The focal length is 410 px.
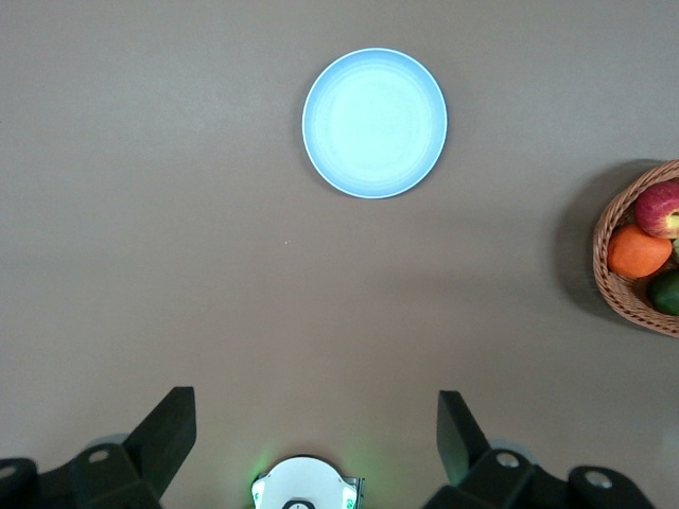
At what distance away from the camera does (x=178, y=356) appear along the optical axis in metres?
0.688

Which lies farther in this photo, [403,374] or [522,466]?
[403,374]

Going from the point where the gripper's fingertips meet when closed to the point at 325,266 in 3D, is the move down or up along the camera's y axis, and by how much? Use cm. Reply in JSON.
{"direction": "up", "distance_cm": 5.0}

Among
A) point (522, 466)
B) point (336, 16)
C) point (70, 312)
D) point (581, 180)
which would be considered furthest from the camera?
point (70, 312)

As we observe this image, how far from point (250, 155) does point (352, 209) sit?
169mm

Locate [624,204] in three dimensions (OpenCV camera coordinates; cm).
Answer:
(37.4, -7.3, 54.1)

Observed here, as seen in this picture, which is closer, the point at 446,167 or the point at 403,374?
the point at 446,167

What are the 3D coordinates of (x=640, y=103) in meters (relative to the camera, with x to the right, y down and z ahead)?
(0.416, -0.218, 0.570)

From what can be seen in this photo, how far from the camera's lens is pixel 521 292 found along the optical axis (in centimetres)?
64.5

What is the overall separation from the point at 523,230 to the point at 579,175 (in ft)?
0.362

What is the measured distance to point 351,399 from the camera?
27.56 inches

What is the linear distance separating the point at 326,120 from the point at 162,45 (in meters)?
0.249

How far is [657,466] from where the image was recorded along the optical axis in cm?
71.5

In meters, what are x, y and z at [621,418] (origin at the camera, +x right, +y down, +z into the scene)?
(0.475, 0.272, 0.695)

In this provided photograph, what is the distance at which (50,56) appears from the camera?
1.884 ft

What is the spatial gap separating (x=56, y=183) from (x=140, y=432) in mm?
648

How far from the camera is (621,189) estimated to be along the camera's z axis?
600 mm

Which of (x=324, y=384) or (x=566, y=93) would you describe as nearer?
(x=566, y=93)

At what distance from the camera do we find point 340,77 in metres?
0.561

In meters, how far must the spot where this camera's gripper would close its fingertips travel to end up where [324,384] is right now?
0.551

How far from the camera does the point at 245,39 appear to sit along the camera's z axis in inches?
22.12

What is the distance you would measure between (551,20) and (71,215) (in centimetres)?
74.8

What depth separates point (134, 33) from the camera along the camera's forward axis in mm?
564

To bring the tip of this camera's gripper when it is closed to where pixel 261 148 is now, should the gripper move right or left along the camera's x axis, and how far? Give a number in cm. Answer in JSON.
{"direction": "left", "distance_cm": 10.8}

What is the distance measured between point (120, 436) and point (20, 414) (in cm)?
17.9

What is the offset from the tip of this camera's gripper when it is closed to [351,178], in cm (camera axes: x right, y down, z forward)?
(2.3, -17.9, 43.2)

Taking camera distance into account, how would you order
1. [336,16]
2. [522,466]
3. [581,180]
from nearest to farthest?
1. [522,466]
2. [336,16]
3. [581,180]
